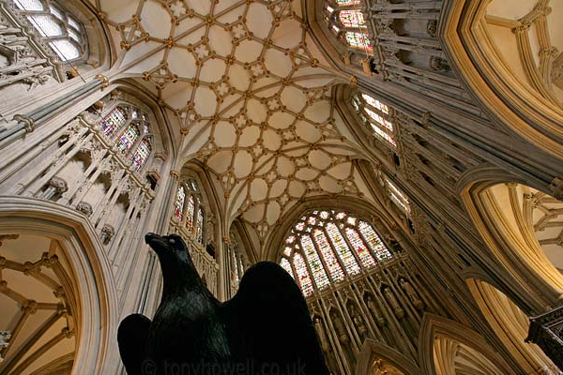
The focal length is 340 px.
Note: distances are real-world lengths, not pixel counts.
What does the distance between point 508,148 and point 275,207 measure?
13.3m

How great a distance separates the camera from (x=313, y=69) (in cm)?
1373

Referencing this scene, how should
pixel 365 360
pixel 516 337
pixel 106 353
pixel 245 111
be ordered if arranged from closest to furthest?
pixel 106 353 < pixel 516 337 < pixel 365 360 < pixel 245 111

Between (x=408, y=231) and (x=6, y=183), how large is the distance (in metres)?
12.9

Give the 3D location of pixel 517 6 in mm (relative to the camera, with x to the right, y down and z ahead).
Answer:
(4671, -3594, 6706)

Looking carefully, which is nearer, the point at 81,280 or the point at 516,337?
the point at 81,280

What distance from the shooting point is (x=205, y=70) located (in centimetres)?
1393

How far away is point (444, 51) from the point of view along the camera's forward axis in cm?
650

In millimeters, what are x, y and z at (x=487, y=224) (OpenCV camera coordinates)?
(4872, 878, 7979)

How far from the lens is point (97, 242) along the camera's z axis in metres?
6.95

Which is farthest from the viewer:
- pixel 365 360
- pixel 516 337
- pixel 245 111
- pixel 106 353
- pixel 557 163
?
pixel 245 111

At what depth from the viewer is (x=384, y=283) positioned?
44.2 ft

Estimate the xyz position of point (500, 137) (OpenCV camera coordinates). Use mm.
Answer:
(3707, -849, 5717)

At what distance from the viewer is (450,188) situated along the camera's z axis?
27.0 ft

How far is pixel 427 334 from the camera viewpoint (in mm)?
11359

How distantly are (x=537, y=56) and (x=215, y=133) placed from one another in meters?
11.6

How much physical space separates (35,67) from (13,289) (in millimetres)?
5727

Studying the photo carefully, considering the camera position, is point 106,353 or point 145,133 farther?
point 145,133

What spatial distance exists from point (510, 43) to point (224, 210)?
12.1m

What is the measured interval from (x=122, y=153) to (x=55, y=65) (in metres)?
2.76

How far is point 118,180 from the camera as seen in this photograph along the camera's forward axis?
8.75 m

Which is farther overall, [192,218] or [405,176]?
[192,218]

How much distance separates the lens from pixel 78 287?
262 inches
